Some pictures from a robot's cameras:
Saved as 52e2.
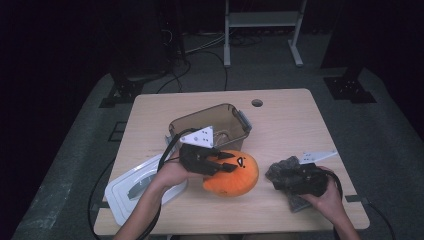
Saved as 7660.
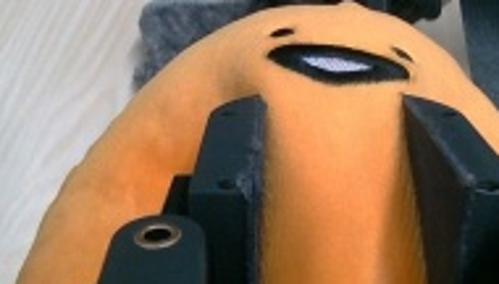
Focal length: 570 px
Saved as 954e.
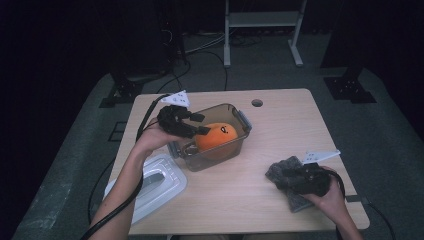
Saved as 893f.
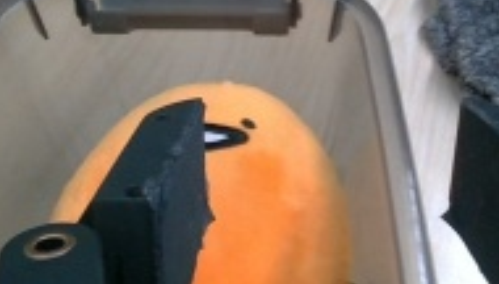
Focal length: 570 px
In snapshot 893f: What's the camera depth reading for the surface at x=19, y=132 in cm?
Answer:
Its depth is about 25.7 centimeters.
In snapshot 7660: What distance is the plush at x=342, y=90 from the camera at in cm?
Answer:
I'd estimate 11.1 centimeters.
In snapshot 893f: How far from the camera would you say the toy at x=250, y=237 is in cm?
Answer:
The camera is 20.2 centimeters from the toy at x=250, y=237.
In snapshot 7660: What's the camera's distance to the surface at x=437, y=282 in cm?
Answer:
It's roughly 8.5 centimeters from the lens.
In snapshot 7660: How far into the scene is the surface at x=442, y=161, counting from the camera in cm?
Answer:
I'd say 8.4 centimeters.
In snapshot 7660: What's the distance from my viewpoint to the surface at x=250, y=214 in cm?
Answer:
Estimated at 7.9 centimeters.
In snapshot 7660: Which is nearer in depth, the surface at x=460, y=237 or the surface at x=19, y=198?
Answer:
The surface at x=460, y=237.
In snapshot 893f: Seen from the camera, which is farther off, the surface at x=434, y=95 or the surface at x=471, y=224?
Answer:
That's the surface at x=434, y=95.
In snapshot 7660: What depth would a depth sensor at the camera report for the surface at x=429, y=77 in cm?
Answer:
12.3 centimeters from the camera.
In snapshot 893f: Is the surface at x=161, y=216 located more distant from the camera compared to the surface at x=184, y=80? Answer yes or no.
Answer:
No
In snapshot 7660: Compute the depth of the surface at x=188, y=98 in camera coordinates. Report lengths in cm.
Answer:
I'd estimate 13.2 centimeters.
